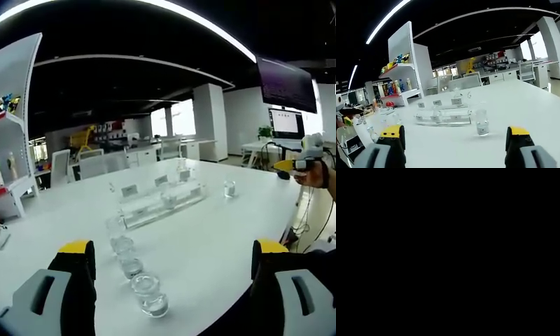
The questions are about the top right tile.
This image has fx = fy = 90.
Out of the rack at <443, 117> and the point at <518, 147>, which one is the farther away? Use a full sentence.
Of the two, the rack at <443, 117> and the point at <518, 147>, the farther is the rack at <443, 117>.
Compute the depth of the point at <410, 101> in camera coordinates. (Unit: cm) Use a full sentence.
The camera is separated from the point at <410, 101> by 129.8 cm.
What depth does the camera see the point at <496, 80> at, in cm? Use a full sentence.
Relative to the camera, the point at <496, 80> sits at a depth of 222.1 cm.
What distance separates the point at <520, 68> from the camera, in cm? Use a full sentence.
The point at <520, 68> lies at roughly 190.3 cm from the camera.
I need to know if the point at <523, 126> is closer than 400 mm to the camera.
yes
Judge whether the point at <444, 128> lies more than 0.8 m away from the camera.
no
